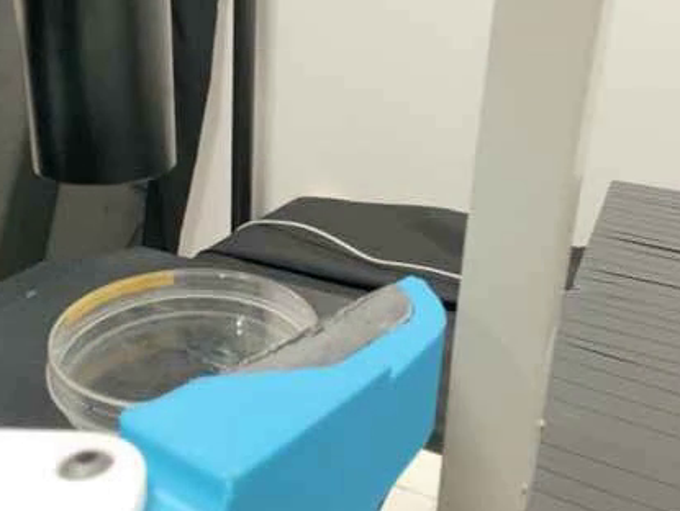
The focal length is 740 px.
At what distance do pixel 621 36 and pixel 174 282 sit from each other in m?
0.628

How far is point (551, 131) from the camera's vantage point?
157mm

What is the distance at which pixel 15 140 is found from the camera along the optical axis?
3.024ft

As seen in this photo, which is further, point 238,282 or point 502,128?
point 238,282

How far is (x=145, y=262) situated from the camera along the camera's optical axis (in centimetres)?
36.0

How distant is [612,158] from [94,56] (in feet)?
2.323

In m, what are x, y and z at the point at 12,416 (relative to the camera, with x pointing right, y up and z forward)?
(-0.108, -0.053, 0.245)

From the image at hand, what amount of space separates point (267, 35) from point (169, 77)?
74.6 centimetres

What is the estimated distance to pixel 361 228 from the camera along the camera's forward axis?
0.937 m

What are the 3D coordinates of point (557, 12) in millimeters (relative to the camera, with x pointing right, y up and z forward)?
(44, 49, 148)

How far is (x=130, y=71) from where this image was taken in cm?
20.9

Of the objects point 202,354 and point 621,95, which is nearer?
point 202,354

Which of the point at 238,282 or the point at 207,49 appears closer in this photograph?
the point at 238,282

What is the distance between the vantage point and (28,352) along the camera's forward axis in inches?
11.02

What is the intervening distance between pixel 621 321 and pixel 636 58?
18.44 inches

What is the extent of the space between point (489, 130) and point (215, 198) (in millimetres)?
936

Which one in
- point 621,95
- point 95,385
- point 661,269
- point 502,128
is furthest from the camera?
point 621,95

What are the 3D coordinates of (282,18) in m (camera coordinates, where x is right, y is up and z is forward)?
(-0.073, 0.300, 0.917)

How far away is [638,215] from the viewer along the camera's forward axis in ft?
1.794

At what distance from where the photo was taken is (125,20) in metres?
0.202

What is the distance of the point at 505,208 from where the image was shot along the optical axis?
0.551 ft

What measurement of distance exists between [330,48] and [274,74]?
89mm

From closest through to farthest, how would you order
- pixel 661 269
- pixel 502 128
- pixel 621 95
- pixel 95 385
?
pixel 502 128 < pixel 95 385 < pixel 661 269 < pixel 621 95
